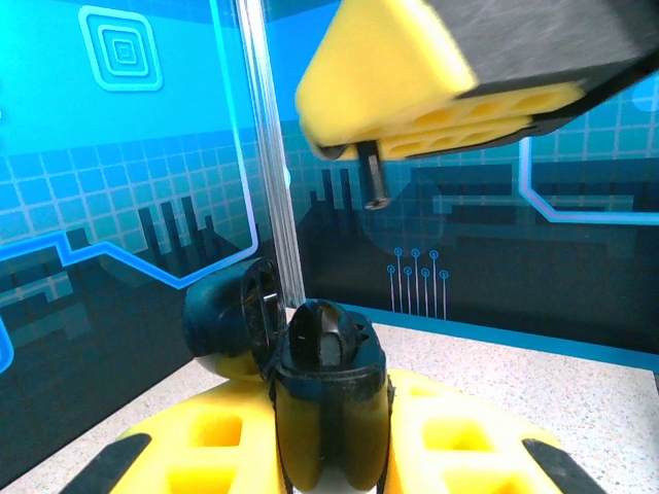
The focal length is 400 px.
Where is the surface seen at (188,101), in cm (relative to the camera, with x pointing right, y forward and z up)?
(-25.2, 71.5, 26.0)

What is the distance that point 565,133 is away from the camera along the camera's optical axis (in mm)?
589

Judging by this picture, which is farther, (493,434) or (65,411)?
(65,411)

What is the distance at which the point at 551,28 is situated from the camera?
0.075 m

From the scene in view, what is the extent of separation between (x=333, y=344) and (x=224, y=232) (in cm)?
75.8

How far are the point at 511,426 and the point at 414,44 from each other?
7.4cm

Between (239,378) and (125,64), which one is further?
(125,64)

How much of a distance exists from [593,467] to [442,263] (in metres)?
0.396

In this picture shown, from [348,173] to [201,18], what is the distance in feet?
1.285

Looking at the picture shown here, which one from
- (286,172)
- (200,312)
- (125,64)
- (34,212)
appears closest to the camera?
(200,312)

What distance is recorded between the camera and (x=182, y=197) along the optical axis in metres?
0.717

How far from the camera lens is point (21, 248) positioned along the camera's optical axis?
1.691ft

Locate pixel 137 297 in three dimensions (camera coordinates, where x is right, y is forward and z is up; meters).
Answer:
(-0.314, 0.653, -0.084)

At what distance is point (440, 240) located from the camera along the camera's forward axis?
2.451ft

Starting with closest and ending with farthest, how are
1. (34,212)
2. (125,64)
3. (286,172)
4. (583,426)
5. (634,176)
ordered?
(583,426)
(34,212)
(634,176)
(125,64)
(286,172)

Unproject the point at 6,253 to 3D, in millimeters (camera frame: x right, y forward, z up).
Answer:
(-410, 503, -9)

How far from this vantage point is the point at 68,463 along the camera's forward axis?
53.3cm

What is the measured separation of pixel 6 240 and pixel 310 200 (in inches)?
21.01

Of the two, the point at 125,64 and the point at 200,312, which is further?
the point at 125,64

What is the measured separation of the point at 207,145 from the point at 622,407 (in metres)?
0.765

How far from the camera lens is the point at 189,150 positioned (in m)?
0.723

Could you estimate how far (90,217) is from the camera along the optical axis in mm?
586

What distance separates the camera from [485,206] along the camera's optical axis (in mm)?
685
